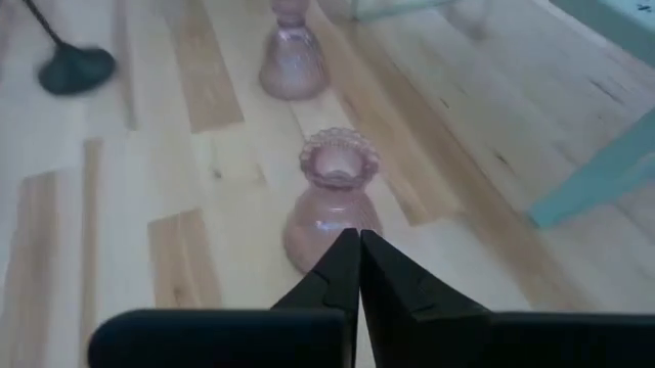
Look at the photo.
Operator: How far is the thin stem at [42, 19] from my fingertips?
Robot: 344 millimetres
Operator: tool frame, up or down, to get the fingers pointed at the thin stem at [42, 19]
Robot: up
